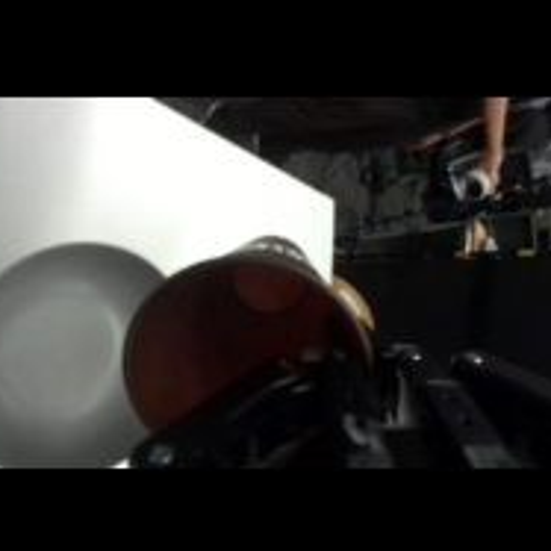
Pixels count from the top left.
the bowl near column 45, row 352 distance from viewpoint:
29.2 cm
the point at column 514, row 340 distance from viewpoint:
98.2 cm
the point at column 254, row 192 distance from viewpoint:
50.3 cm
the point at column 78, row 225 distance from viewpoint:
32.5 cm
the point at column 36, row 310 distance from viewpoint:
28.8 cm
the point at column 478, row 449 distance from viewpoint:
7.3 cm
